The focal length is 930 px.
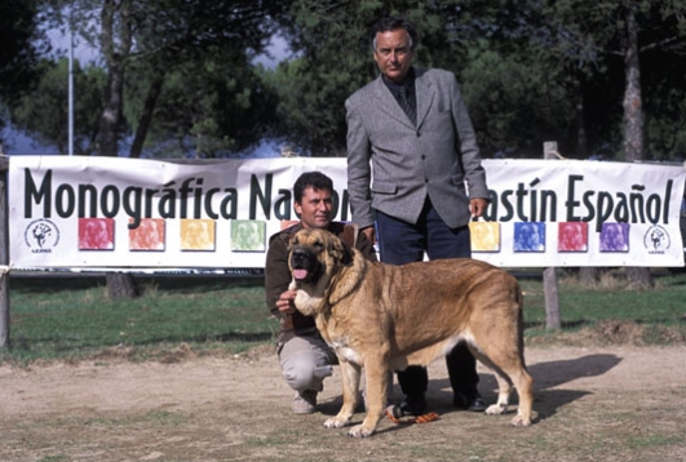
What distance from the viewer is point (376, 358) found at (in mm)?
5981

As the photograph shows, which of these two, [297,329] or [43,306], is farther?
[43,306]

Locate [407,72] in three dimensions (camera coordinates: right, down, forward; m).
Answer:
(0.46, -1.13, 6.65)

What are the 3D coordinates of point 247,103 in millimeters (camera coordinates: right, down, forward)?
(-3777, -5028, 36754)

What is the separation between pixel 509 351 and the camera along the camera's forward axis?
626cm

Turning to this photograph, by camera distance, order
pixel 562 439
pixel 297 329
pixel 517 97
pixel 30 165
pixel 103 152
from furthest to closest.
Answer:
1. pixel 517 97
2. pixel 103 152
3. pixel 30 165
4. pixel 297 329
5. pixel 562 439

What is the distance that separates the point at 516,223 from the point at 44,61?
15.5 metres

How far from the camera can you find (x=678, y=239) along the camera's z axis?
1141 cm

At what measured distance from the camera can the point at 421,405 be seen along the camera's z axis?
671 centimetres

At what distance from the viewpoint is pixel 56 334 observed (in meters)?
11.4

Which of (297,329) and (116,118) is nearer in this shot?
(297,329)

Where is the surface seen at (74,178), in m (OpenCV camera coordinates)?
(-2.85, -0.56, 9.85)

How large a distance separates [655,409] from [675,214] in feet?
16.9

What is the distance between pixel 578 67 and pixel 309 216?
51.0ft

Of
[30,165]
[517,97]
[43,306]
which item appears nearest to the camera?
[30,165]

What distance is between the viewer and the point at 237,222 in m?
10.2

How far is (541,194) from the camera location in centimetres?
1086

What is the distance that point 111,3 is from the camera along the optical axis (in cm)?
1729

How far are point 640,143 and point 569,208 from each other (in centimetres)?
811

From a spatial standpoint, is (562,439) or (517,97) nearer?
(562,439)

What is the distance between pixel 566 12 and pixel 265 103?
2044 centimetres

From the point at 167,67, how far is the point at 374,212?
12733 mm

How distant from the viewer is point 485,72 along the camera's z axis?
28450 millimetres
